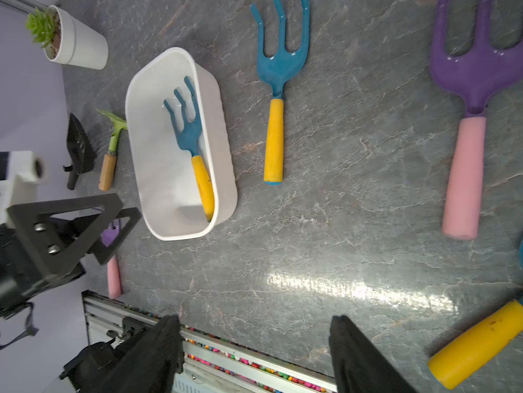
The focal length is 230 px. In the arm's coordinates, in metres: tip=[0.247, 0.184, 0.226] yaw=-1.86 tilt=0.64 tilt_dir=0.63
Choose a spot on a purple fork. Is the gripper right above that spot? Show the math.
Purple fork: at (476, 74)
Spot straight below the gripper: (344, 230)
Error right in the image ≈ 0.107 m
Error up in the image ≈ 0.146 m
Image right, in the arm's axes = (cos(yaw), sin(yaw)) = (cos(-1.86), sin(-1.86)) = (-0.285, -0.958)
Image up, in the arm's axes = (-sin(yaw), cos(yaw)) = (0.958, -0.285)
Move = error right * image right + error up * image up = 0.107 * (-0.285, -0.958) + 0.146 * (0.958, -0.285) = (0.109, -0.144) m
Goal = tip + move = (0.247, 0.184) + (0.109, -0.144) = (0.356, 0.040) m
Length of the move = sqrt(0.109^2 + (-0.144)^2) = 0.181 m
Lined up (within 0.02 m)? 0.181 >= 0.02, so no
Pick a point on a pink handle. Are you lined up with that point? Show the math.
Pink handle: at (465, 182)
Spot straight below the gripper: (344, 230)
Error right in the image ≈ 0.103 m
Error up in the image ≈ 0.056 m
Image right, in the arm's axes = (cos(yaw), sin(yaw)) = (cos(-1.86), sin(-1.86)) = (-0.285, -0.958)
Image up, in the arm's axes = (-sin(yaw), cos(yaw)) = (0.958, -0.285)
Move = error right * image right + error up * image up = 0.103 * (-0.285, -0.958) + 0.056 * (0.958, -0.285) = (0.024, -0.115) m
Goal = tip + move = (0.247, 0.184) + (0.024, -0.115) = (0.271, 0.069) m
Length of the move = sqrt(0.024^2 + (-0.115)^2) = 0.117 m
Lined up (within 0.02 m)? 0.117 >= 0.02, so no
